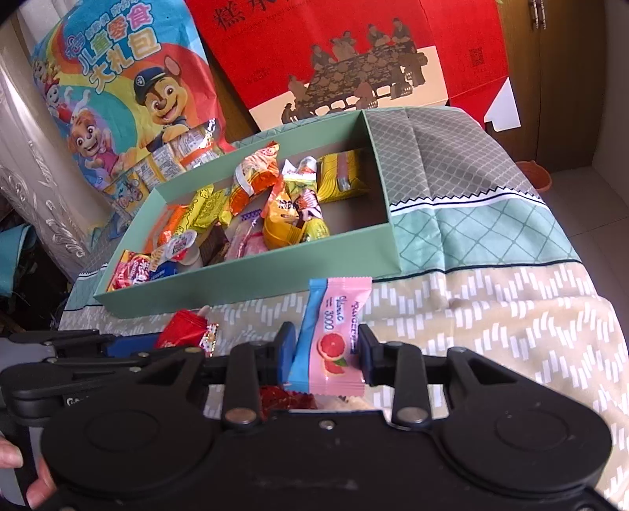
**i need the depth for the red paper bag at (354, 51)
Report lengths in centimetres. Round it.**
Maybe 40cm.

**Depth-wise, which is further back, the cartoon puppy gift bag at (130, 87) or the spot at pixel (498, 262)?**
The cartoon puppy gift bag at (130, 87), I'd say.

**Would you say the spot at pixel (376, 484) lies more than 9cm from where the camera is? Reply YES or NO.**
NO

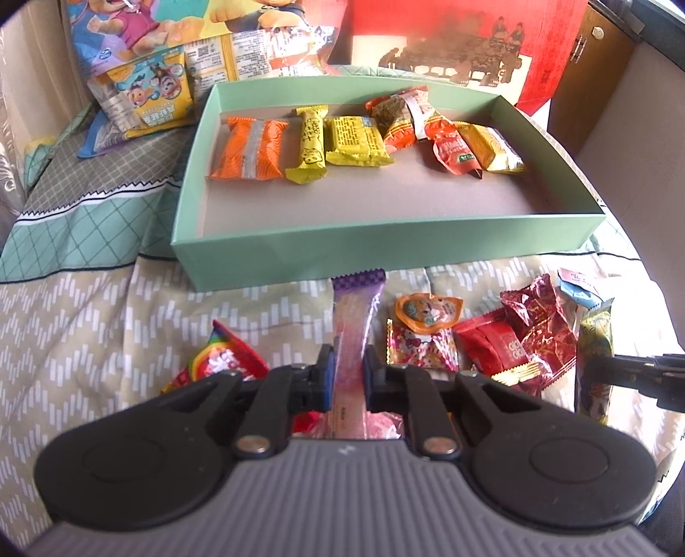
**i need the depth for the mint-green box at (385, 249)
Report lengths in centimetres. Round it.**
Maybe 22cm.

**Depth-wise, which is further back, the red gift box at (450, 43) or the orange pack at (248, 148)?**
The red gift box, I'd say.

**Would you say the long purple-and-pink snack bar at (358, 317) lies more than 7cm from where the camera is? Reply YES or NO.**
YES

